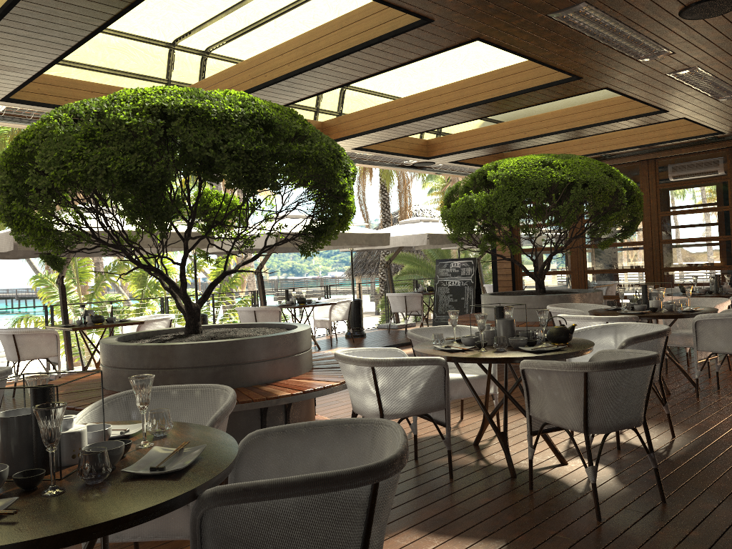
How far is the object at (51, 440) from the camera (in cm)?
165.8
